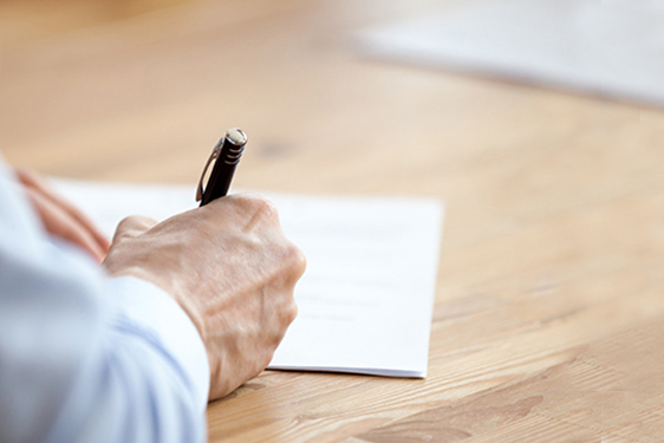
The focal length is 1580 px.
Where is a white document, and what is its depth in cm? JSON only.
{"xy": [338, 275], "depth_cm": 98.9}
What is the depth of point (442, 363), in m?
0.881
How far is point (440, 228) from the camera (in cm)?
106.9
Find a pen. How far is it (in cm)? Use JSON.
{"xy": [221, 167], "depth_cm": 85.9}
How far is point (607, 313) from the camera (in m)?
0.929
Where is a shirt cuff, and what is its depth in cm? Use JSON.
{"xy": [166, 327], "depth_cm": 76.5}
